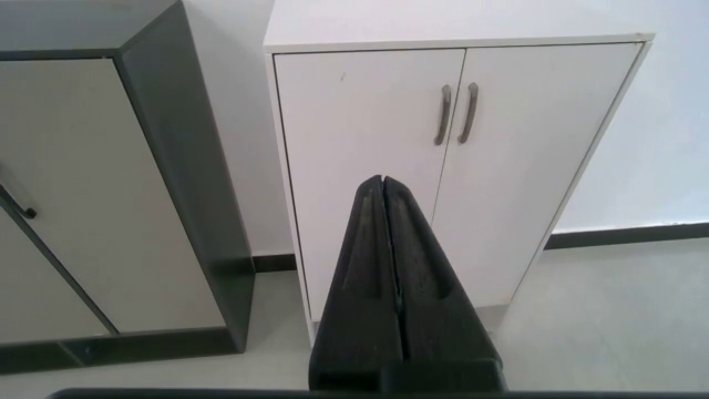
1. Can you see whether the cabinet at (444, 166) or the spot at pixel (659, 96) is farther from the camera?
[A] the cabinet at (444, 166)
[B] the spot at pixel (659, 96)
B
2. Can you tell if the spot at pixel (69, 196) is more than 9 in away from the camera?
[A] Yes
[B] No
A
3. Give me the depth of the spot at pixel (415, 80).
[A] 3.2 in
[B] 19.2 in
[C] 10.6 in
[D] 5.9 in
B
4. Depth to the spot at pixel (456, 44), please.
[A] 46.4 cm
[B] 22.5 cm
A
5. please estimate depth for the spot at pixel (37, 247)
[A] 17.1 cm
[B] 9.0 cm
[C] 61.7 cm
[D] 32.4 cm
C
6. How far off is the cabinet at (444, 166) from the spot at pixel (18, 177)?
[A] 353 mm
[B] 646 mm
B
